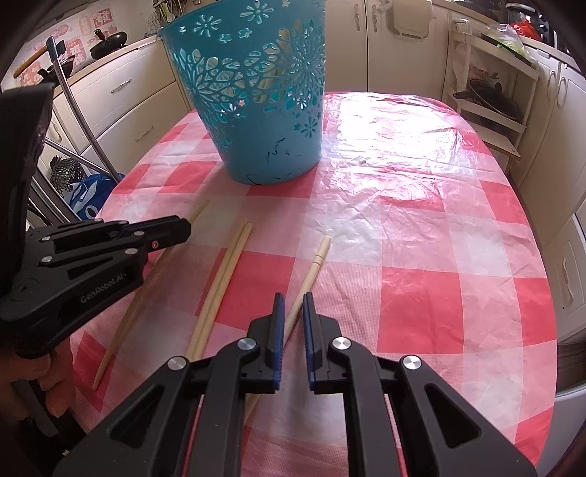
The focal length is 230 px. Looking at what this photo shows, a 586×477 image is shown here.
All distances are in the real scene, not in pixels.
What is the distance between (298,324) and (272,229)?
2.92 inches

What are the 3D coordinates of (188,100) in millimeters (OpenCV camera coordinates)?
(-697, -949, 1130)

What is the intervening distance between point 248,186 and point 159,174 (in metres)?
0.14

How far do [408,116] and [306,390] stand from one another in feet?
1.08

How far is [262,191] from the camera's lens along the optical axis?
0.19 m

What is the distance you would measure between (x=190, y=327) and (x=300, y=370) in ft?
0.24

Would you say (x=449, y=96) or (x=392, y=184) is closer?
(x=392, y=184)

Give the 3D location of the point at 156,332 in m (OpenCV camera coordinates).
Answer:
(-0.096, 0.060, 0.127)

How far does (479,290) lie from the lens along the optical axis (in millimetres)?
112

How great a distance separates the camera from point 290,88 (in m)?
0.13

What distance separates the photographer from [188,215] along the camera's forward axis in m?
0.19

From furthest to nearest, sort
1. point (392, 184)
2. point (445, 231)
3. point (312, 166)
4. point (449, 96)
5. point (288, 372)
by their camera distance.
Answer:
point (449, 96) > point (312, 166) > point (392, 184) > point (445, 231) > point (288, 372)

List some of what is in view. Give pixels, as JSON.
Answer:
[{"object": "white shelf rack", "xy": [483, 95]}]

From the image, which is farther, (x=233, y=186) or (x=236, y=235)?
(x=233, y=186)

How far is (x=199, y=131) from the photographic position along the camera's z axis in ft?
0.94

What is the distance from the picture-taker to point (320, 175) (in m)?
0.19

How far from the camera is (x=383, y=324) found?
115mm

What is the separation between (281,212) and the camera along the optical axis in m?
0.17
